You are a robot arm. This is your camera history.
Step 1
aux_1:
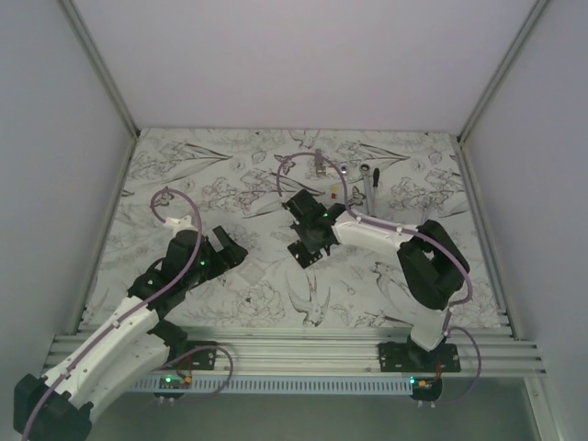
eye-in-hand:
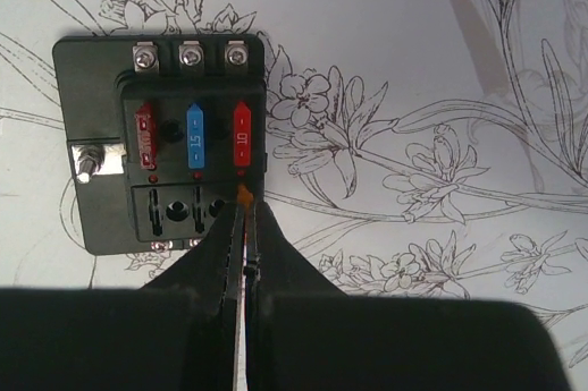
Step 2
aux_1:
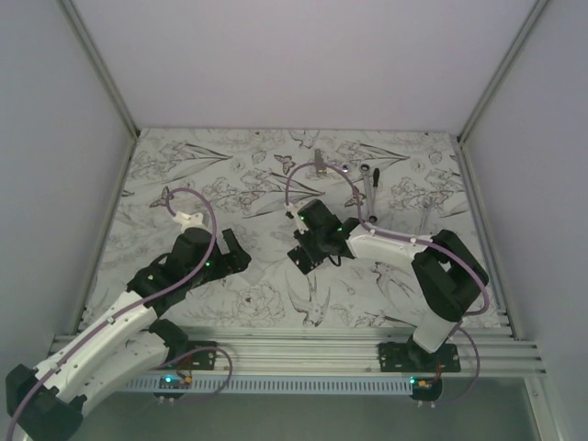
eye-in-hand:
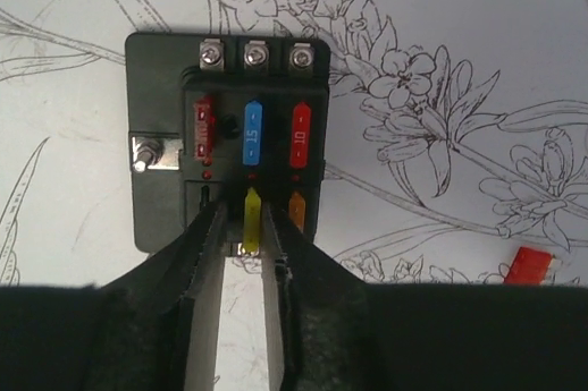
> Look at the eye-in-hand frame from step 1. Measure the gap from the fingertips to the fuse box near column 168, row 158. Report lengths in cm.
Roughly 2.9 centimeters.
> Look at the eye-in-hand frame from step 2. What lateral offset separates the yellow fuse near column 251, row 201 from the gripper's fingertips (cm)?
Just about 0.6 centimeters right.
